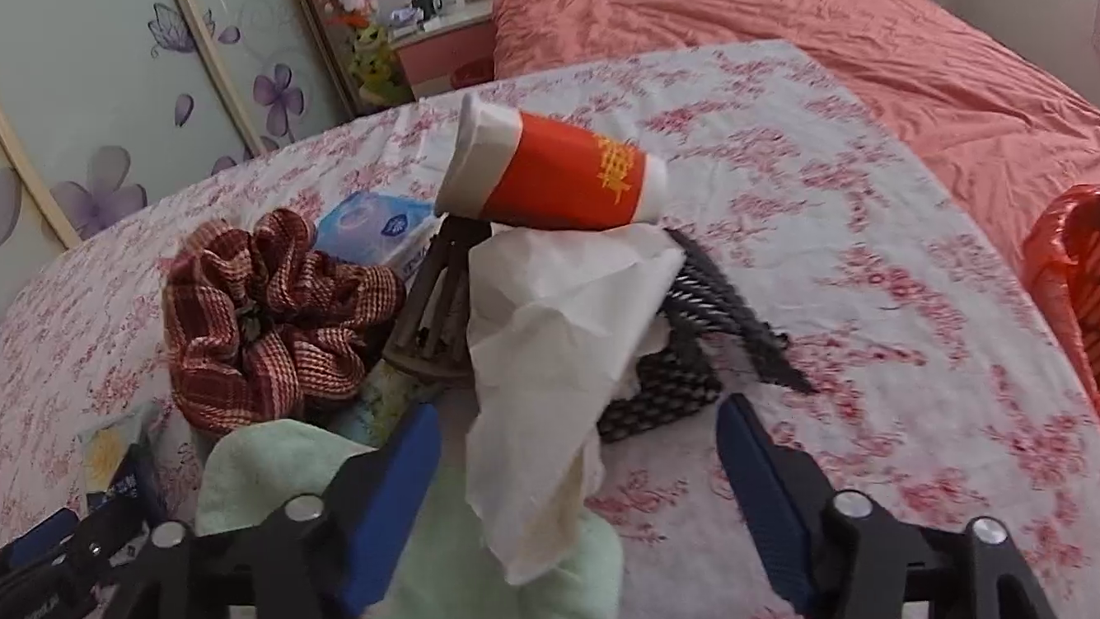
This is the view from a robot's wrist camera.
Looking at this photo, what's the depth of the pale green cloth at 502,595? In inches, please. Maybe 4.9 inches.
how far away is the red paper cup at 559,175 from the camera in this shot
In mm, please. I'd say 176 millimetres.
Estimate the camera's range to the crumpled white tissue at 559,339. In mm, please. Maybe 136 millimetres.
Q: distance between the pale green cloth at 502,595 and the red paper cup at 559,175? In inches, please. roughly 5.4 inches
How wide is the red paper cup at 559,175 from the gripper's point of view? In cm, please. Somewhere near 4.1 centimetres.
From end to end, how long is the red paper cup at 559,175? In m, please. It's about 0.081 metres long.
